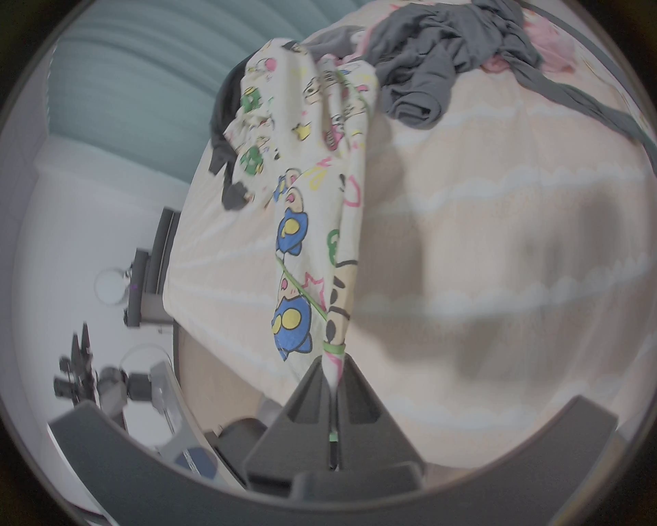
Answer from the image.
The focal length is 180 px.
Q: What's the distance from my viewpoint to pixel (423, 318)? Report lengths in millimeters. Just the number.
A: 108
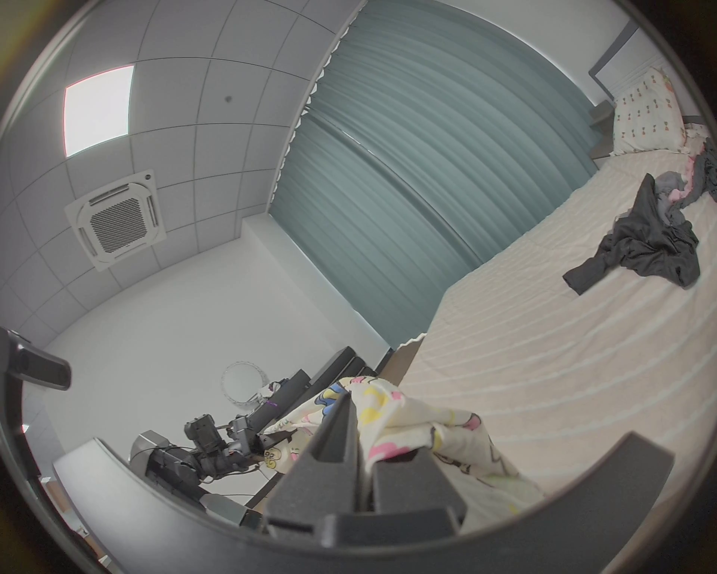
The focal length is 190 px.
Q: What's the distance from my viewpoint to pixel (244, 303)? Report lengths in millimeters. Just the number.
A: 2332
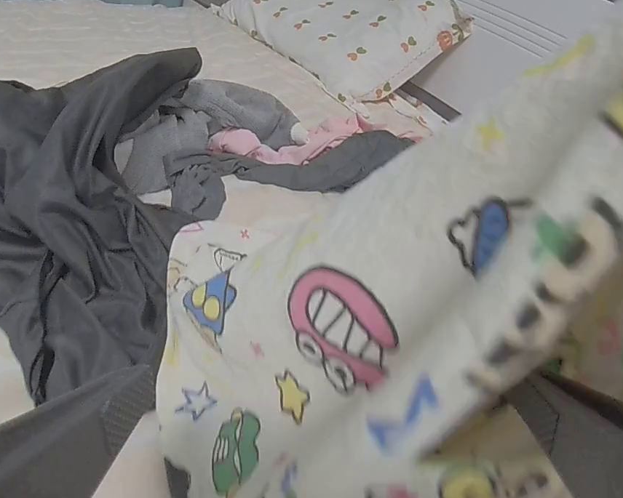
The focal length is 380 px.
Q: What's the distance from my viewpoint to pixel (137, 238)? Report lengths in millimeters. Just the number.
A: 279
